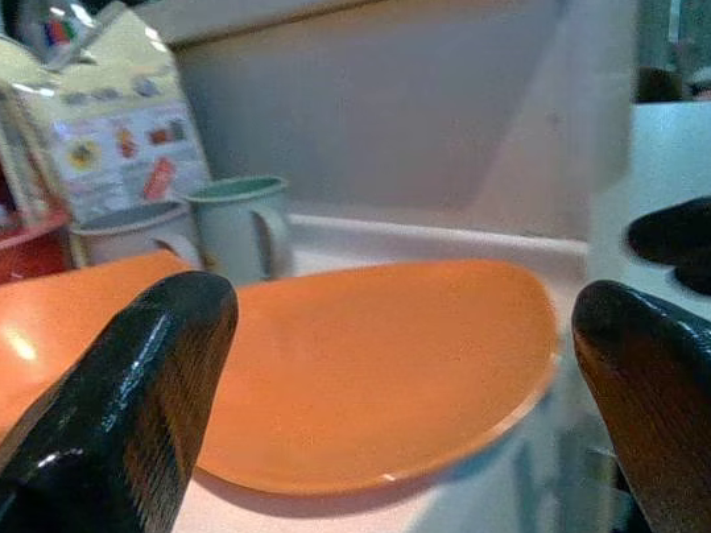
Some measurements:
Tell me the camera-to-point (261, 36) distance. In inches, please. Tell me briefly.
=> It's roughly 17.4 inches from the lens.
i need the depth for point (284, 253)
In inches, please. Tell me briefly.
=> Around 16.9 inches.
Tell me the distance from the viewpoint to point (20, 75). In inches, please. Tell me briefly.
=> Roughly 15.7 inches.
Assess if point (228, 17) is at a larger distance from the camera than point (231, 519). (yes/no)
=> yes
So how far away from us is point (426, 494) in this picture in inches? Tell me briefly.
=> That's 8.1 inches.
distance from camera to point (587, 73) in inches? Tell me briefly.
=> Estimated at 12.1 inches.
